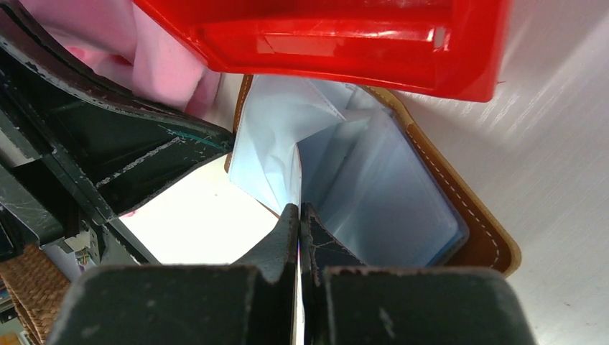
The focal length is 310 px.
### What's the distance to the spot at pixel (335, 24) from the camera position?
It's 10.2 cm away.

### Give the depth of the spot at pixel (117, 136) relative to the camera.
Somewhere near 15.3 cm.

### What's the distance from my viewpoint to the spot at pixel (546, 182)?
Depth: 11.2 cm.

### Estimate how far from the lens the spot at pixel (283, 103) is.
The depth is 16.2 cm.

### Determine whether the spot at pixel (510, 282) is located at a distance greater than 7 cm from the camera. (Y/N)
Y

### Which is nearer to us in this shot, the spot at pixel (200, 121) or the spot at pixel (572, 131)?
The closer one is the spot at pixel (572, 131).

